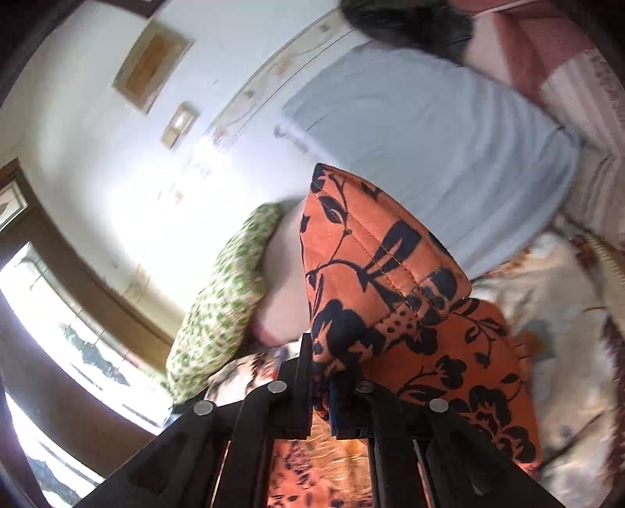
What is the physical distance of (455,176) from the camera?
0.847 ft

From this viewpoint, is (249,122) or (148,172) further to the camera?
(148,172)

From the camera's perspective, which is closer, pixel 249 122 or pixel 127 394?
pixel 249 122

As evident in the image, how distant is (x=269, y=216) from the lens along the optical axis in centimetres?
69.5

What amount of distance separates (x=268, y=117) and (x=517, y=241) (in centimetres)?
67.6

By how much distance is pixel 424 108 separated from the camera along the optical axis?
28.5cm

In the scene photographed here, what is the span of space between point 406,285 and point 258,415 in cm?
6.5

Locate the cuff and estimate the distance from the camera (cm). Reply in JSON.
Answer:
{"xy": [374, 269], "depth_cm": 9.0}

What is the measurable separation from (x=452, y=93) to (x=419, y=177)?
0.184 meters

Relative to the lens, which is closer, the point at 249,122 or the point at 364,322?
the point at 364,322

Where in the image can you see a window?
[58, 312]

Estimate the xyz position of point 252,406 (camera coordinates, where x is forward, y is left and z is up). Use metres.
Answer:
(0.065, 0.020, -0.041)

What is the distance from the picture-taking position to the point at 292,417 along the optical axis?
0.067 m

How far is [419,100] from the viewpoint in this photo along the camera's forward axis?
0.951 ft

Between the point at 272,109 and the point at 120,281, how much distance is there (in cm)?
130.3

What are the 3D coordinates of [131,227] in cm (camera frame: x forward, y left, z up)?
(88.3, 88.5, 23.0)

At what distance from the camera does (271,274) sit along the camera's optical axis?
584mm

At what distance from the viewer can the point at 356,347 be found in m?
0.088

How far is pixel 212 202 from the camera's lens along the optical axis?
772 millimetres
